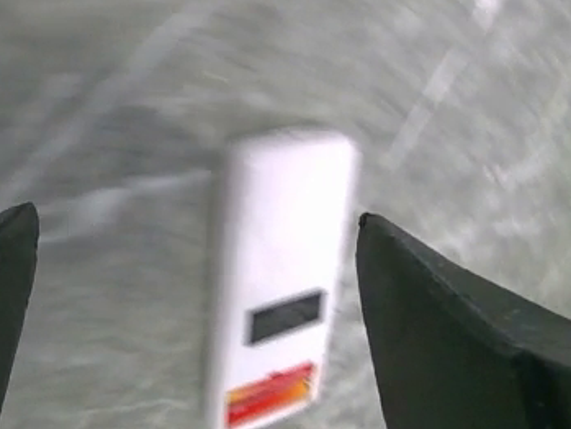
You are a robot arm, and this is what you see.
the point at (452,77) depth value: 11.3 inches
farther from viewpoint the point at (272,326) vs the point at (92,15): the point at (272,326)
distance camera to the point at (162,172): 8.6 inches
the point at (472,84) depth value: 11.7 inches
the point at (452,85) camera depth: 11.4 inches
